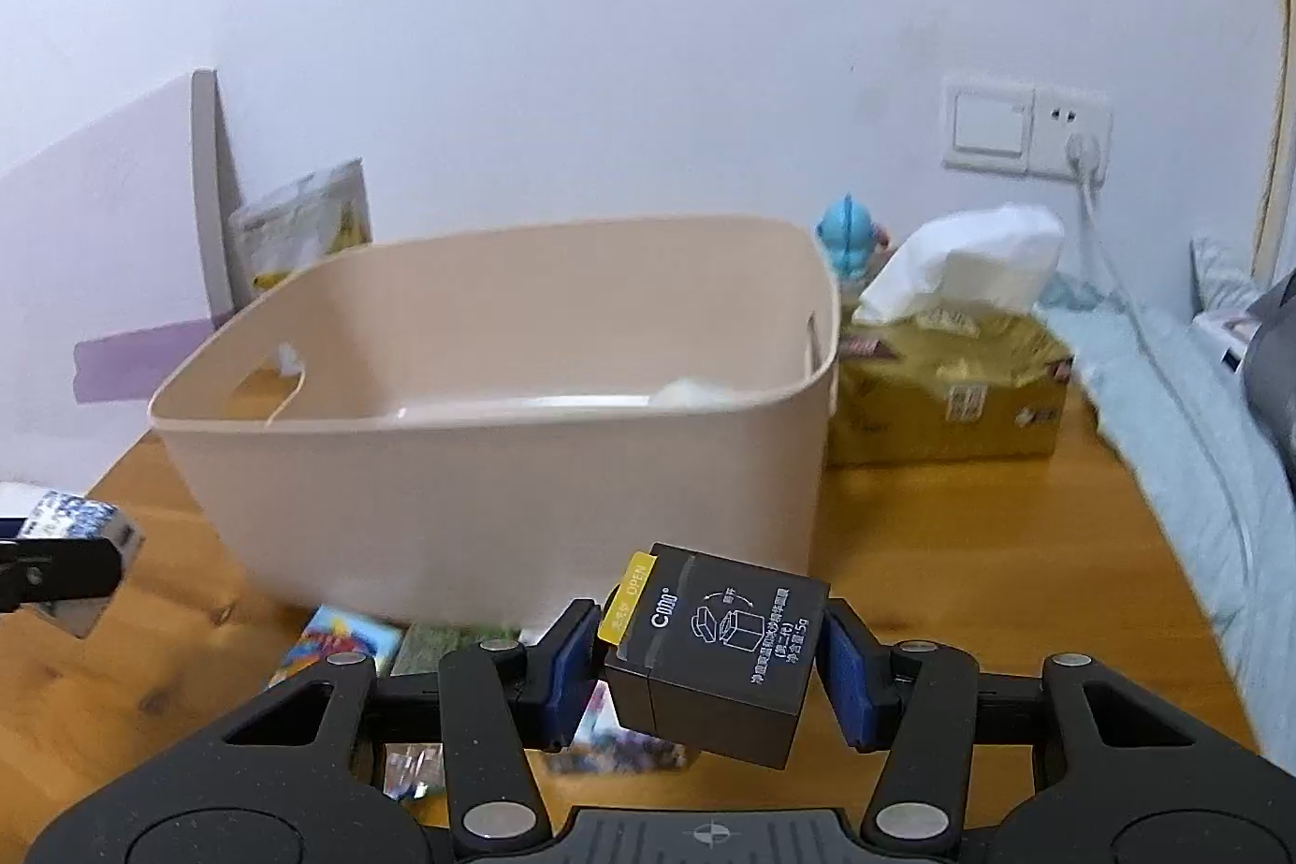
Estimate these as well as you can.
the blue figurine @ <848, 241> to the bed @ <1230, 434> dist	33.9 centimetres.
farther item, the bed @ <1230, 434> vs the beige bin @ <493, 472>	The bed.
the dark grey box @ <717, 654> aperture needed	3.4 centimetres.
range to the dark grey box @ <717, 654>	11.6 centimetres.
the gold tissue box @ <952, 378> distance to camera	32.7 centimetres.
